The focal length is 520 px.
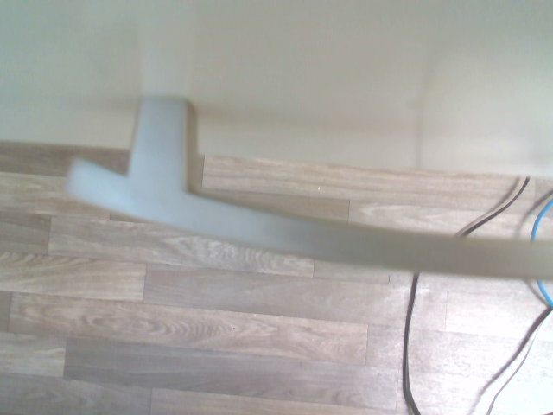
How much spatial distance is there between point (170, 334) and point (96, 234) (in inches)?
8.13

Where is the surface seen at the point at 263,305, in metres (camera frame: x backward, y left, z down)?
(-0.863, 0.024, 0.169)

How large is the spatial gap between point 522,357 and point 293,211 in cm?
43.1

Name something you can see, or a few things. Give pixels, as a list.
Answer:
- curved bar handle (259, 229)

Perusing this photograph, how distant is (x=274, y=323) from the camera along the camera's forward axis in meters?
0.860

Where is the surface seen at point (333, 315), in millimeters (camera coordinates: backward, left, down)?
(-857, -92, 183)

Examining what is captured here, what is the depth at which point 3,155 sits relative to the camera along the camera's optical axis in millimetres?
893

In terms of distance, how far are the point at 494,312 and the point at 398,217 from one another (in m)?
0.213

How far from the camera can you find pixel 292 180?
34.25 inches

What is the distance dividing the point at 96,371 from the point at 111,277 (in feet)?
0.510

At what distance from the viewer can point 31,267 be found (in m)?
0.881

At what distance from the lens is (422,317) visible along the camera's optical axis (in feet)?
2.789

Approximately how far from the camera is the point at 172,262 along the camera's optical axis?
2.860 ft

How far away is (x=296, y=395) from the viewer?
0.853 meters

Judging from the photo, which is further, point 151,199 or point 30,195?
point 30,195

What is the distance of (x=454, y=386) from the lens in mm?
843

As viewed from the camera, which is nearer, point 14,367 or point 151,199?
point 151,199
